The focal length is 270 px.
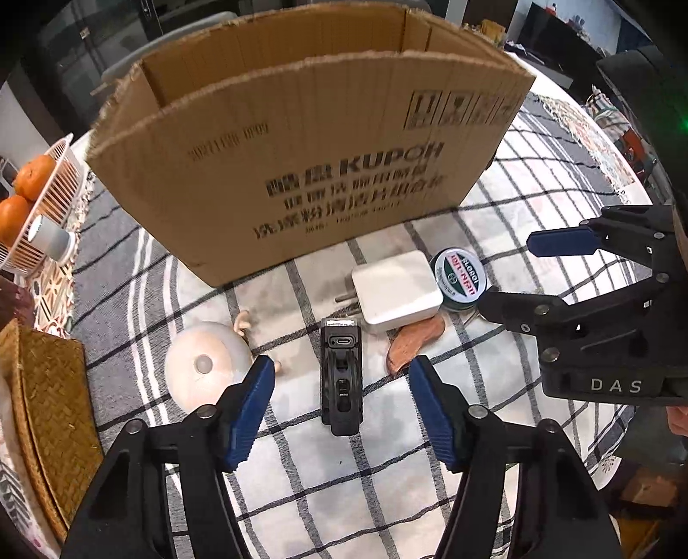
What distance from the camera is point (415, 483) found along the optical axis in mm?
147

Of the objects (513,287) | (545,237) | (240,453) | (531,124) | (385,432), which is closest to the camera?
(240,453)

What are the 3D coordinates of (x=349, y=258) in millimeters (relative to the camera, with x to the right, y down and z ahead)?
(4, -16, 209)

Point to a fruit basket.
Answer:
(50, 206)

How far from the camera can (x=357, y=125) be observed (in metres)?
0.103

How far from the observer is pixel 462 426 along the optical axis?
6.7 centimetres

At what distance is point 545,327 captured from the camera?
3.28 inches

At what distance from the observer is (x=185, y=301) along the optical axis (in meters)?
0.192

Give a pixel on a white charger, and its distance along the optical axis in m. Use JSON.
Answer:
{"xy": [394, 290], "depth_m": 0.170}

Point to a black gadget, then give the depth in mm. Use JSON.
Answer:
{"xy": [340, 379], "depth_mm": 136}

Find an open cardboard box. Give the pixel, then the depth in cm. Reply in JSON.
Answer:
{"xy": [302, 171], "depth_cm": 11.9}

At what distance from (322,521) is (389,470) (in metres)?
0.067

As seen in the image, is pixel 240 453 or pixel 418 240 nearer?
pixel 240 453

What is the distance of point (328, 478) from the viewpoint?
149 mm

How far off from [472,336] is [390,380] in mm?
75

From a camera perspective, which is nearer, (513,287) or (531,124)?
(513,287)

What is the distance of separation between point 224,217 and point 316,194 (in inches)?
2.00

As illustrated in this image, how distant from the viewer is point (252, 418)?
8.2cm

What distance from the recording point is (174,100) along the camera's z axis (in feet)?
0.489

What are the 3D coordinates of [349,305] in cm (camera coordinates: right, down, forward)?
(0.4, 1.9, 19.6)
